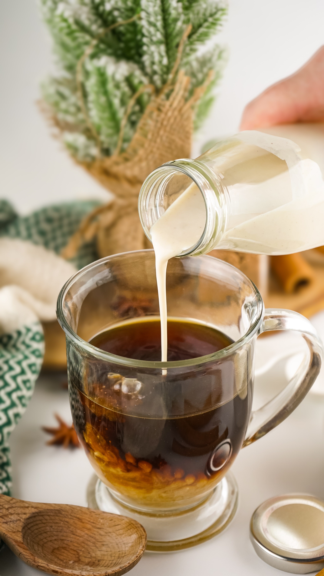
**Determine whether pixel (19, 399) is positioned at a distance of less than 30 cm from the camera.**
No.

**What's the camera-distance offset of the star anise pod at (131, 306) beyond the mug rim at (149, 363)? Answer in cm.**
8.9 cm.

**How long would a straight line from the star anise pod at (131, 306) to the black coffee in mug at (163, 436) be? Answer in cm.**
9.2 cm.

